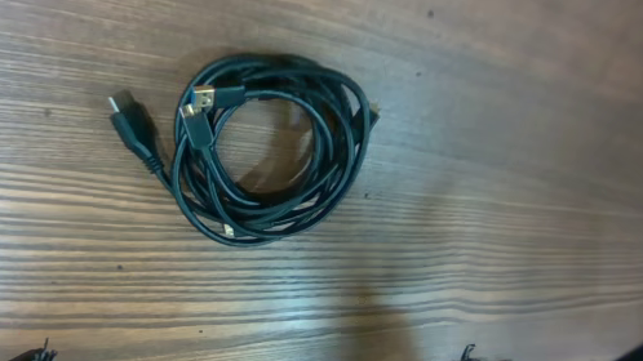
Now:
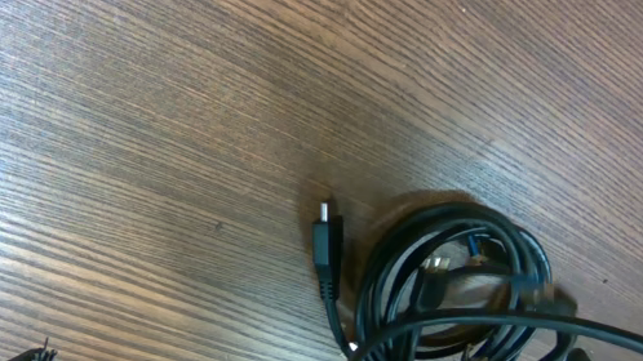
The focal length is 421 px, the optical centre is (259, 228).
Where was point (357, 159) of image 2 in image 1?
[138, 18]
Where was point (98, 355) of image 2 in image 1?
[0, 264]
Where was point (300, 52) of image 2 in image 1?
out of view
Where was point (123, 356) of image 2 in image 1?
[23, 260]
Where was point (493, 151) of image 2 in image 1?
out of view
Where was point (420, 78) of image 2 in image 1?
out of view
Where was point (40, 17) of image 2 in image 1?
out of view
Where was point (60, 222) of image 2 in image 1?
out of view
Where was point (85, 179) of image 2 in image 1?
out of view
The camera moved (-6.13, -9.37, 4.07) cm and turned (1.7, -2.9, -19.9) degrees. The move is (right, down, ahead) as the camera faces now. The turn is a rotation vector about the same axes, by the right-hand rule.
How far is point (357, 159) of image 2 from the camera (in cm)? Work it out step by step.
Match in image 1: (138, 18)
Lens distortion: small
Corrected for the turn = (138, 18) rotated by (-1.7, 2.9, 19.9) degrees = (236, 11)
Parallax in y = 11 - 159 = -148 px
Pixels from centre = 11 - 228 = -217 px
Depth = (focal length * move down - pixels from centre * move ahead) / parallax = (421 * (-9.37) - (-217) * 4.07) / (-148) = (-3944.77 - (-883.19)) / (-148) = -3061.58 / (-148) = 20.7 cm
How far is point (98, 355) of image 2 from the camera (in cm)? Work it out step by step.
Match in image 1: (0, 264)
Lens distortion: small
Corrected for the turn = (0, 264) rotated by (-1.7, 2.9, 19.9) degrees = (29, 191)
Parallax in y = 191 - 355 = -164 px
Pixels from centre = 191 - 228 = -37 px
Depth = (focal length * move down - pixels from centre * move ahead) / parallax = (421 * (-9.37) - (-37) * 4.07) / (-164) = (-3944.77 - (-150.59)) / (-164) = -3794.18 / (-164) = 23.1 cm
